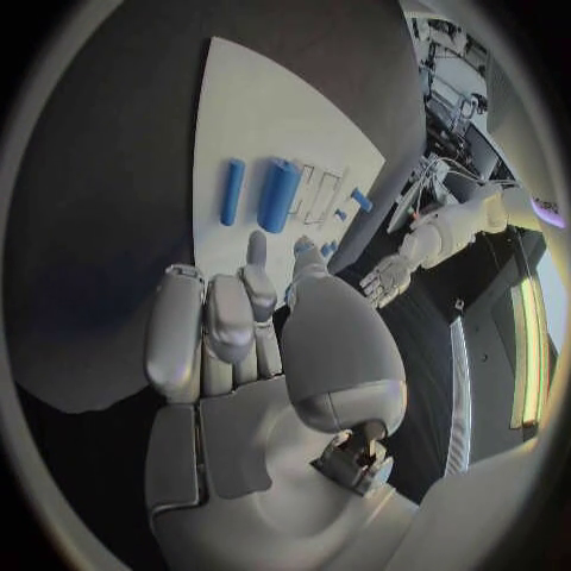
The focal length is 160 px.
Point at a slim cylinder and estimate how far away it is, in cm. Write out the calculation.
Pixel: (232, 192)
Endpoints: (226, 225), (237, 160)
Size in the image = √((237 - 226)² + (225 - 160)²) = 66 px
True size ≈ 4.8 cm
Distance from the camera = focal length · true size / size in the image = 160 · 4.8 / 66 = 11.6 cm
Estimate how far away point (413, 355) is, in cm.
115.0
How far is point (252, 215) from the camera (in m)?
0.175
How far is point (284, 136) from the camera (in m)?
0.132
